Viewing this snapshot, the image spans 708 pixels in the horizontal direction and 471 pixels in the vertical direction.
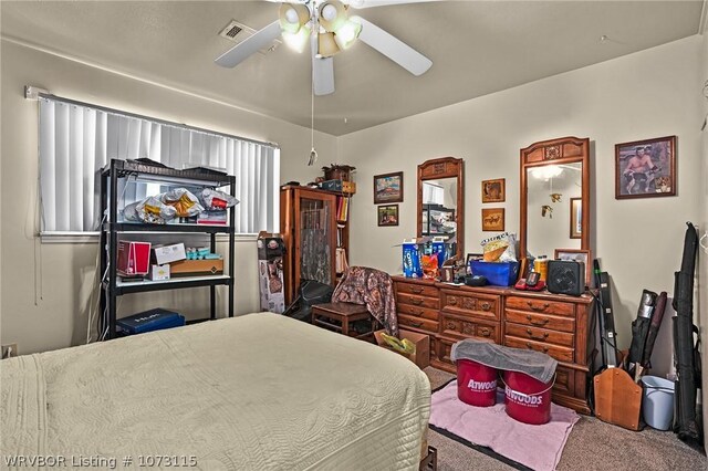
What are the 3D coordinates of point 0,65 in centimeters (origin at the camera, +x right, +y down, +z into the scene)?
(-241, -116, 243)

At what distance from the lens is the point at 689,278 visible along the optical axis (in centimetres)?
211

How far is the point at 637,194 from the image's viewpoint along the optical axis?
2.54 metres

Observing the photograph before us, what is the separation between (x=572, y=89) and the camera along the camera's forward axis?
9.29 feet

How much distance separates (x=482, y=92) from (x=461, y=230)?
4.23ft

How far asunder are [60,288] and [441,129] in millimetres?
3589

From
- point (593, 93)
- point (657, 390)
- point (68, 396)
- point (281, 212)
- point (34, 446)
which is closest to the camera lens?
point (34, 446)

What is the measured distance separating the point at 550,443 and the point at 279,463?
1845 mm

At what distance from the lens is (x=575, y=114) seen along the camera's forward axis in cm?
282

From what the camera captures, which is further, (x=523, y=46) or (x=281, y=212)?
(x=281, y=212)

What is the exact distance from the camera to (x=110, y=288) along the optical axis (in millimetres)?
2510

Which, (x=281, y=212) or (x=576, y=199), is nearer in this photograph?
(x=576, y=199)

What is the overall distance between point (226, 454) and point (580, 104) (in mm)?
3255

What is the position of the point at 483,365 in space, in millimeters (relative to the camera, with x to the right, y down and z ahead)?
(896, 896, 2453)

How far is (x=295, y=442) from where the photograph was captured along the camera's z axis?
3.07 feet

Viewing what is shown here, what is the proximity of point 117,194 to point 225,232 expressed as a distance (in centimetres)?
87

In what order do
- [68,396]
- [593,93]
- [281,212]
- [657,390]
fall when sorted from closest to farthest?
1. [68,396]
2. [657,390]
3. [593,93]
4. [281,212]

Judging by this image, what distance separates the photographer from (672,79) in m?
2.42

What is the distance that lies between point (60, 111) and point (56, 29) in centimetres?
60

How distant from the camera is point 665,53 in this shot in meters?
2.44

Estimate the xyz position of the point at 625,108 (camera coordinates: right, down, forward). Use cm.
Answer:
(199, -93, 260)

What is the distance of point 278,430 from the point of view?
950 mm

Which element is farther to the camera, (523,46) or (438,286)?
(438,286)
